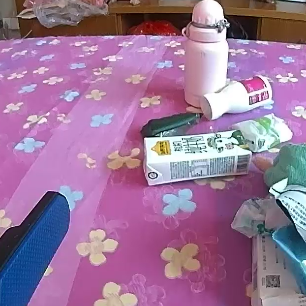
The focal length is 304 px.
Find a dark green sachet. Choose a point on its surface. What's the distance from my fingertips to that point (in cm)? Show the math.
Where the fingertips would meet: pixel (197, 192), depth ≈ 13.1 cm
Dark green sachet: pixel (171, 124), depth ≈ 40.4 cm
Ahead = object depth − fingertip depth = 40.4 − 13.1 = 27.3 cm
Right of the fingertips ≈ -3.6 cm
Down from the fingertips ≈ -2.1 cm
Straight-line distance = √(ahead² + right² + down²) = √(27.3² + (-3.6)² + (-2.1)²) = 27.6 cm
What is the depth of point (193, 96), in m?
0.482
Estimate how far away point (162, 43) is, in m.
0.769
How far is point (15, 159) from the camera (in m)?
0.364
